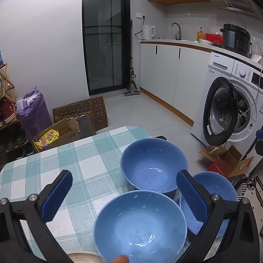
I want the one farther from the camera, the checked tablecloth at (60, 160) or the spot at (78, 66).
spot at (78, 66)

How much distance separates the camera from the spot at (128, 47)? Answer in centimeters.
150.2

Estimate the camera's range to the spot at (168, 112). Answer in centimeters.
153.4

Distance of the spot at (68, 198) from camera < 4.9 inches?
Nope.

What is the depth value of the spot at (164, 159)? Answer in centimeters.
34.8

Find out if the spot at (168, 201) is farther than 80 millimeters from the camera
Yep.

